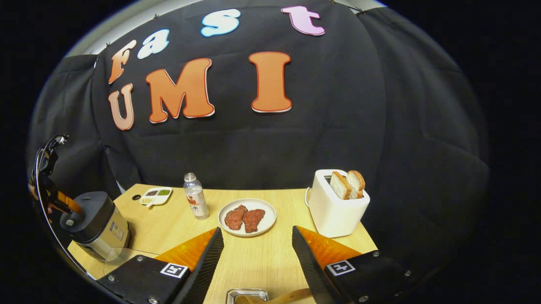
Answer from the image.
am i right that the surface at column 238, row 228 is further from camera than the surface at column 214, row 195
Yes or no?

No

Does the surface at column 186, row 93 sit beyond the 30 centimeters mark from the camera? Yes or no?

Yes

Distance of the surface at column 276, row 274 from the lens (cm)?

27.0

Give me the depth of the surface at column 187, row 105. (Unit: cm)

58.8

